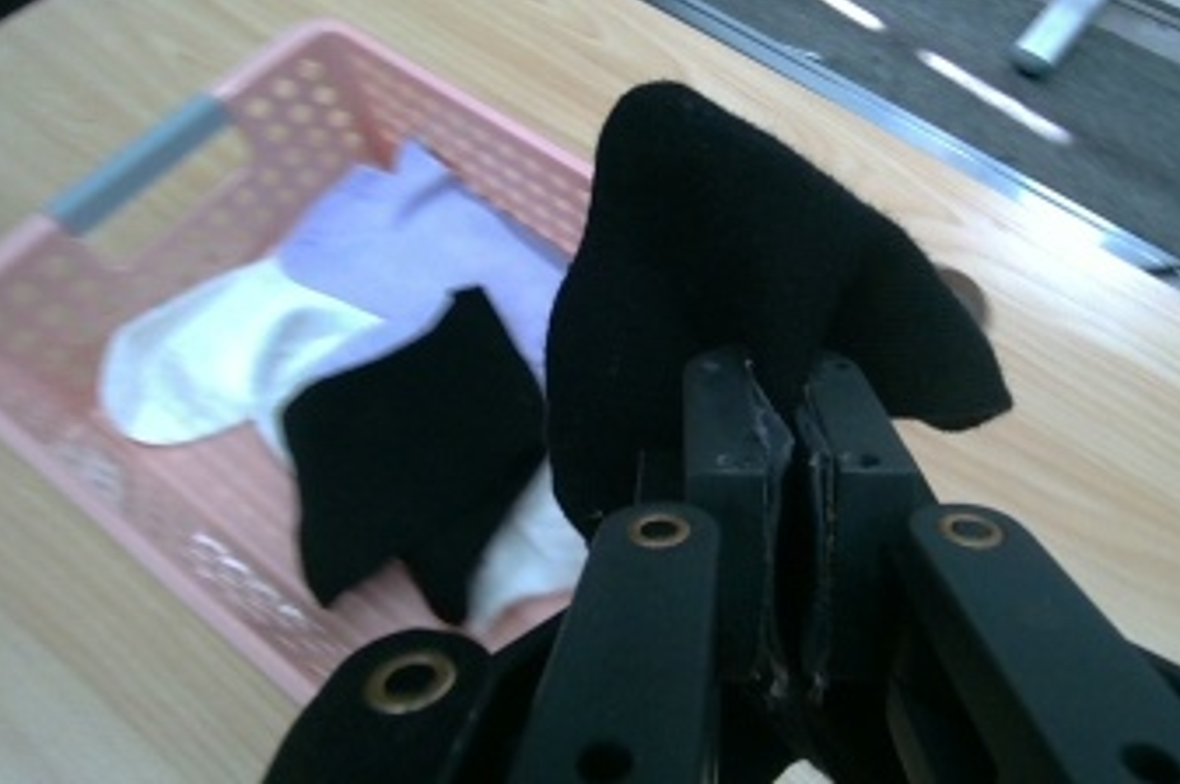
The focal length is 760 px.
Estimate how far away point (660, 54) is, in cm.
45.7
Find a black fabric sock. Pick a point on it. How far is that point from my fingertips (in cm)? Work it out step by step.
Where the fingertips would meet: at (759, 407), depth: about 11.2 cm
Black fabric sock: at (414, 428), depth: about 31.9 cm
Forward = object depth - fingertip depth = 31.9 - 11.2 = 20.7 cm
Right of the fingertips: about -12.8 cm
Down from the fingertips: about 2.1 cm
Straight-line distance = sqrt(forward^2 + right^2 + down^2) = sqrt(20.7^2 + (-12.8)^2 + 2.1^2) = 24.4 cm
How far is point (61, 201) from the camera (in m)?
0.299
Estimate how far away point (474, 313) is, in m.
0.353
